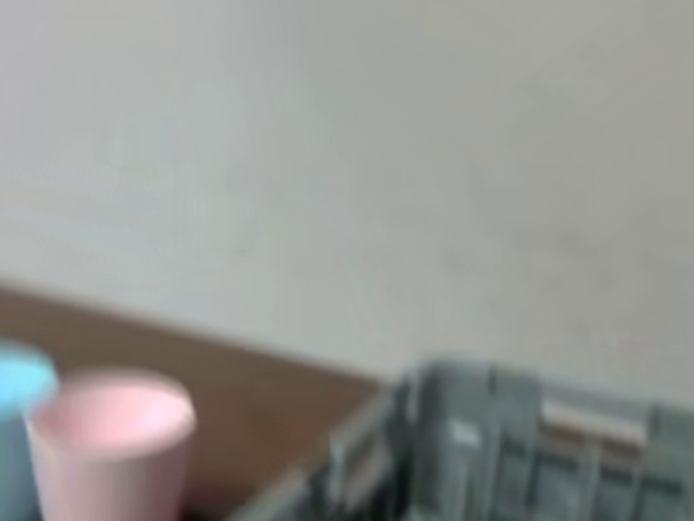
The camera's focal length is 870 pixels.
- Find the distance between the point at 543,203 and the camera.
- About 24.4 in
- The point at 421,203 vs the point at 83,200: is the first one farther from the camera? Return a boolean.
- False
- Looking at this photo, is the point at 687,376 farther from the camera than the point at 354,439? Return a boolean.
- True
- How far off is the point at 163,498 from whoever took this picture?
- About 17.3 in
- Distance of the point at 583,206 from the lens?
- About 23.9 in
